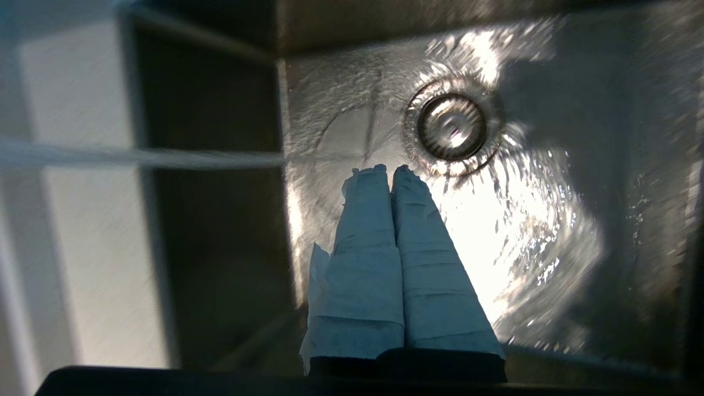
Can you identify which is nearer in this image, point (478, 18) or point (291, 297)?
point (478, 18)

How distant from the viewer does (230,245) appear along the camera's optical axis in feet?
1.44

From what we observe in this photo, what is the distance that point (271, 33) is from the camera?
43.8cm

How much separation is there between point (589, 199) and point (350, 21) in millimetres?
334

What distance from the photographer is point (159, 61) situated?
0.36 metres

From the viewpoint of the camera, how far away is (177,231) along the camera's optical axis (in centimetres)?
37.5

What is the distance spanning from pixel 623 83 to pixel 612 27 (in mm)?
57

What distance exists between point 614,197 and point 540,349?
0.634 ft

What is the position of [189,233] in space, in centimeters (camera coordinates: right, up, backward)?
(-17.9, -3.8, -38.9)

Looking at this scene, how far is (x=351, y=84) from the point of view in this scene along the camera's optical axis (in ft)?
1.56

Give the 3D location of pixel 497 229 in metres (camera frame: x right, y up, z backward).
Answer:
(0.175, -0.037, -0.434)

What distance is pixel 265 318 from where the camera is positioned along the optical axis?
1.604ft

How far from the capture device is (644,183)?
1.209ft

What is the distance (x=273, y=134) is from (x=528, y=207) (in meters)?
0.35

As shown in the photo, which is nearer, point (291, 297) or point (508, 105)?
point (508, 105)

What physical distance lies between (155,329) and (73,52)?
0.939ft

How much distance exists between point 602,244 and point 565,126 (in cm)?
13.6

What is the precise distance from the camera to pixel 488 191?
0.43 m

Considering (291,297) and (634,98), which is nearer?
(634,98)

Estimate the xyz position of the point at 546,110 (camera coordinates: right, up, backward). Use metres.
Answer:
(0.213, 0.097, -0.393)

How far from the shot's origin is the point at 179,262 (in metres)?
0.38
